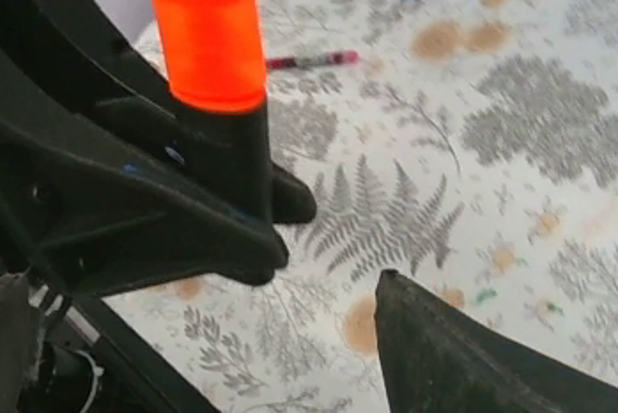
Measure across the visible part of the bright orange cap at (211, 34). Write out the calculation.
Physical size ~ 2.4 cm
Edge pixels: (161, 41), (259, 28)
Size in pixels = sqrt((259 - 161)**2 + (41 - 28)**2) = 99 px
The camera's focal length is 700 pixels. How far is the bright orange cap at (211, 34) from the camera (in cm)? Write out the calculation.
Distance from the camera = focal length * physical size / size in pixels = 700 * 2.4 / 99 = 17.0 cm
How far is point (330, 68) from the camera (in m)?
0.61
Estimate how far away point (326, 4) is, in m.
0.65
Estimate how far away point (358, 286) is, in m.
0.50
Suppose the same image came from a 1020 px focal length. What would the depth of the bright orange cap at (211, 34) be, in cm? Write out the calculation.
Distance from the camera = focal length * physical size / size in pixels = 1020 * 2.4 / 99 = 24.7 cm
